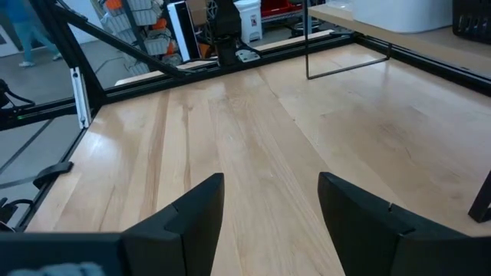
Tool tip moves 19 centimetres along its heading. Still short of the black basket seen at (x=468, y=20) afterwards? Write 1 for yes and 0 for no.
0
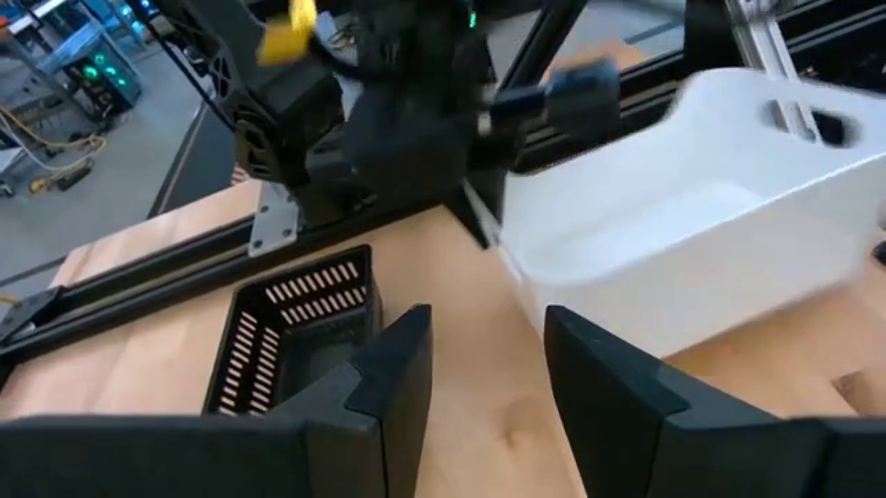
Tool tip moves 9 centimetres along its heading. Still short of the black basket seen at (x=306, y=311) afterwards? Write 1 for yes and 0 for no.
1
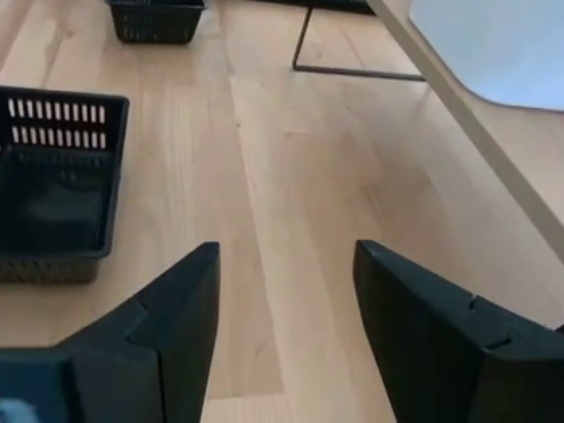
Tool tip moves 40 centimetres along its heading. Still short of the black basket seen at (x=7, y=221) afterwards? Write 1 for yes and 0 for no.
0
